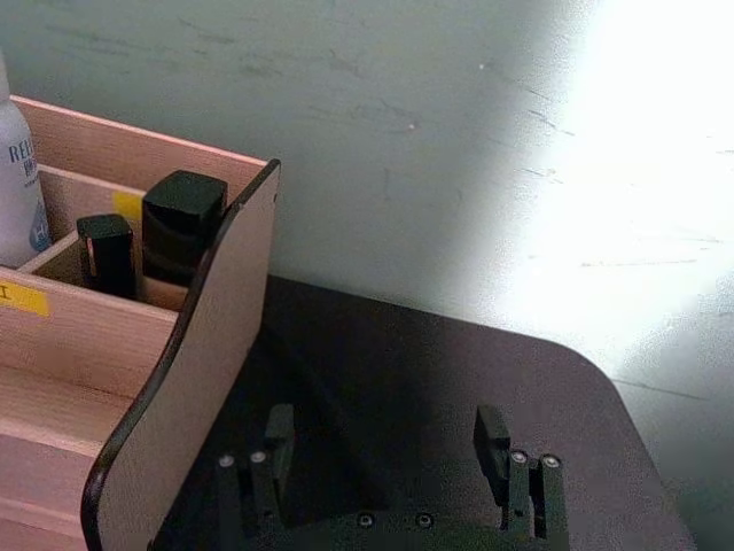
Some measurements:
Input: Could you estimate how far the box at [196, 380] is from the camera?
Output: 218 mm.
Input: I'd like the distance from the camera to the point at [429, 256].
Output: 401 mm.
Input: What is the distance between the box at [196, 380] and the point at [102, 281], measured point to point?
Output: 64 mm.
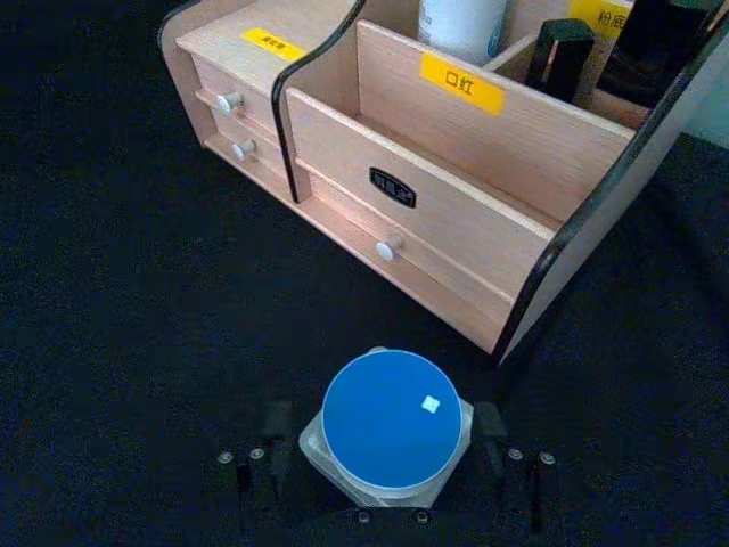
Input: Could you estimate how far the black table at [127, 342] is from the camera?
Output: 256 mm.
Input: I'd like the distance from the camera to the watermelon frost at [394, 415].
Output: 164 mm.
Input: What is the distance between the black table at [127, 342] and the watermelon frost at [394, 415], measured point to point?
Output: 173 mm.
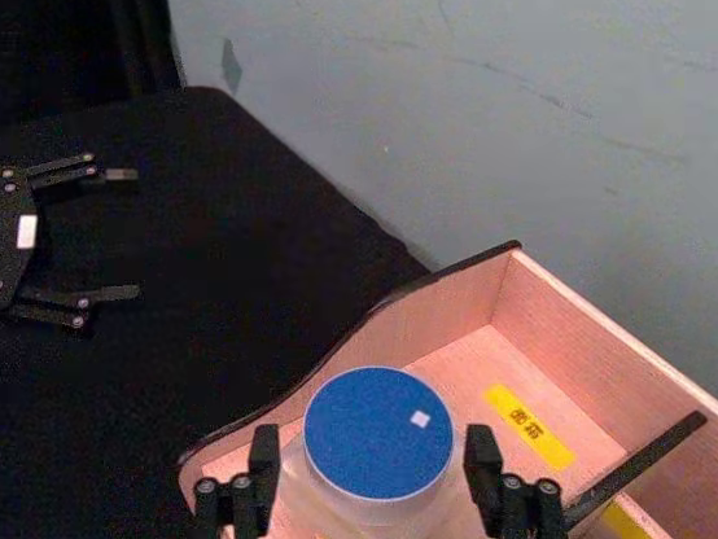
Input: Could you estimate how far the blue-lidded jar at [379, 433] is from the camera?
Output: 175 mm.
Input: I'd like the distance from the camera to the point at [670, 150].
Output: 254 mm.
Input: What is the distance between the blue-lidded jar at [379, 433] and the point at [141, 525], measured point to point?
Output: 193 mm.
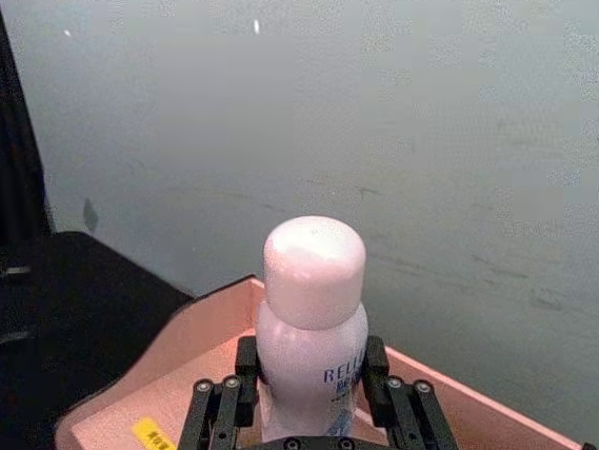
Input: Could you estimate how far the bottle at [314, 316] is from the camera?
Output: 127 mm.
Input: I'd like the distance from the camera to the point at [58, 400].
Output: 425 mm.
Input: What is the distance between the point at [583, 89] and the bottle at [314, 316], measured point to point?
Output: 236 mm.
